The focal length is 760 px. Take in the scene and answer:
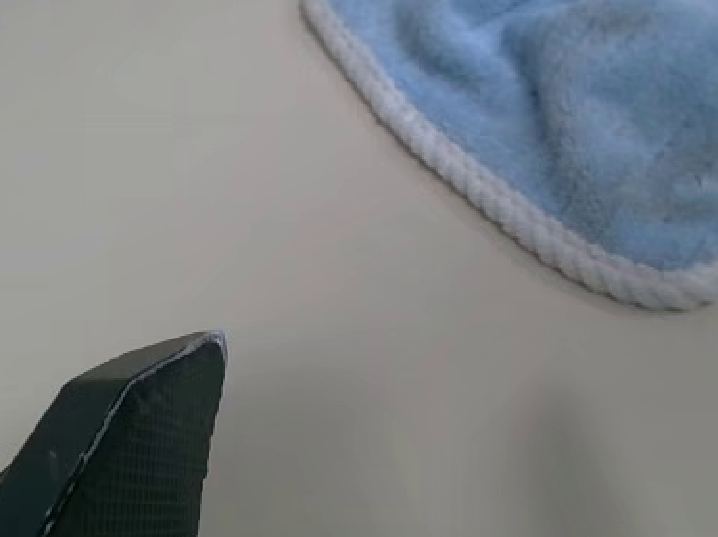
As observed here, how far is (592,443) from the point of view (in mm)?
147

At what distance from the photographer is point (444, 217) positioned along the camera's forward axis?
0.199 meters

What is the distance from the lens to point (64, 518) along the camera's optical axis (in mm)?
62

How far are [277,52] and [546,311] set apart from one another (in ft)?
0.468

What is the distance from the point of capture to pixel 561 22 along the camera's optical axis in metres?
0.225

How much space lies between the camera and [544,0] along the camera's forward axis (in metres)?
0.238

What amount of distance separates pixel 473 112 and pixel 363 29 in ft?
0.202

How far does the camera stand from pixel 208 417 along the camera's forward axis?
0.322 feet

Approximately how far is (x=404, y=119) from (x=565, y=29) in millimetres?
55

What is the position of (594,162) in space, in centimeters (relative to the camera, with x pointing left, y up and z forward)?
(-6.1, 2.8, 19.4)

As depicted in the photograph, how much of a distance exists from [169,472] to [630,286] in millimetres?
123

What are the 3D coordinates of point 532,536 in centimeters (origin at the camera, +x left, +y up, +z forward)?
(-3.1, -4.9, 13.4)

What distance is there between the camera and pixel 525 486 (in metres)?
0.143

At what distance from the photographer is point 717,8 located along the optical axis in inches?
8.43

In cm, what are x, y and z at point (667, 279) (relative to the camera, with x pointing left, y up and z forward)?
(-7.1, -0.2, 17.0)

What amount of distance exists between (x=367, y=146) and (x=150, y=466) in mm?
158

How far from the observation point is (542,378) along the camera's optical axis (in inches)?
6.37

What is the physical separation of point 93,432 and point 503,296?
0.125m
